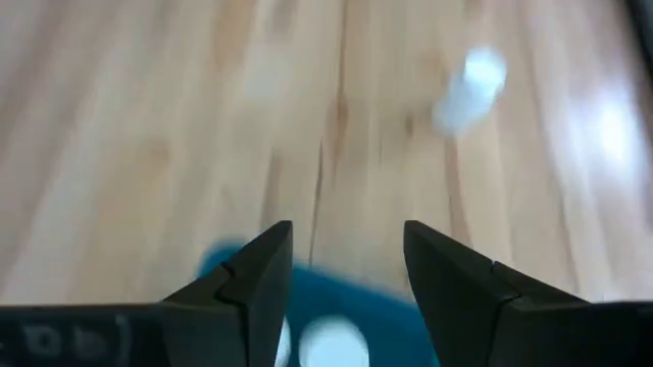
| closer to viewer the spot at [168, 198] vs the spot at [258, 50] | The spot at [168, 198] |
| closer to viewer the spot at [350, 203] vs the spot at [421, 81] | The spot at [350, 203] |
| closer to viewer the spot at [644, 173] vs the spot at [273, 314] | The spot at [273, 314] |
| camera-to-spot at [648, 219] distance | 308 mm |
